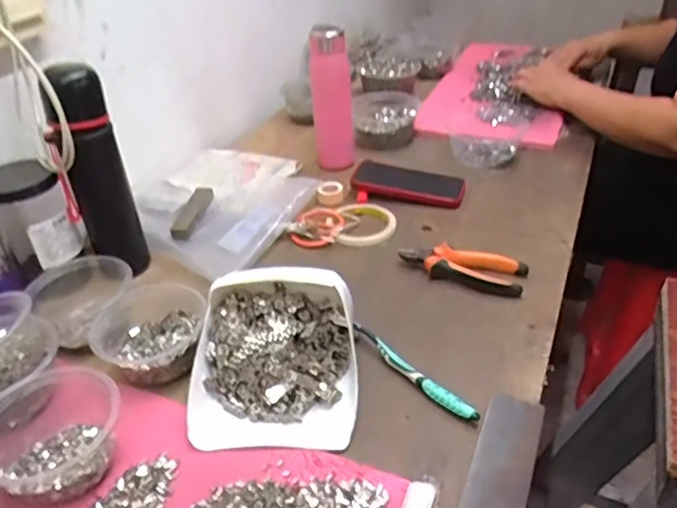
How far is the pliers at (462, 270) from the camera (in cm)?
71.3
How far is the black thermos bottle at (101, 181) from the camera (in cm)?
67.9
